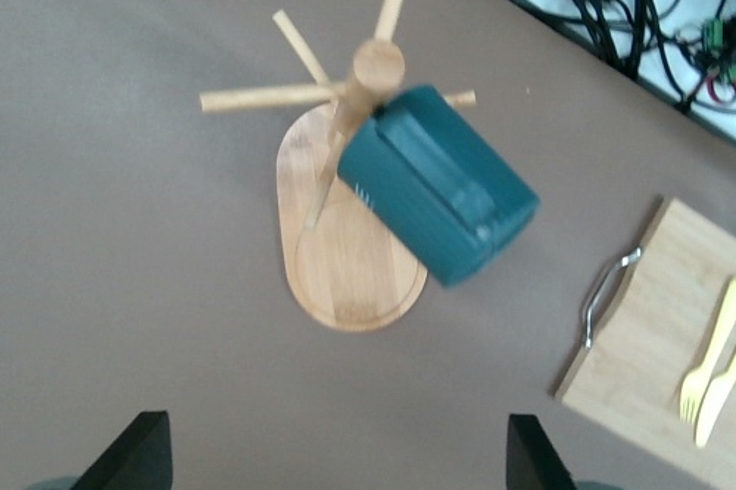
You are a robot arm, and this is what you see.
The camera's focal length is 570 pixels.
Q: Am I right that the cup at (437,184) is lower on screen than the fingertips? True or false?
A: False
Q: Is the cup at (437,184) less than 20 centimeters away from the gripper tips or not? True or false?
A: True
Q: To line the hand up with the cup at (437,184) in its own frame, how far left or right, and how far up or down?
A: 4.2 centimeters to the right; 7.5 centimeters up
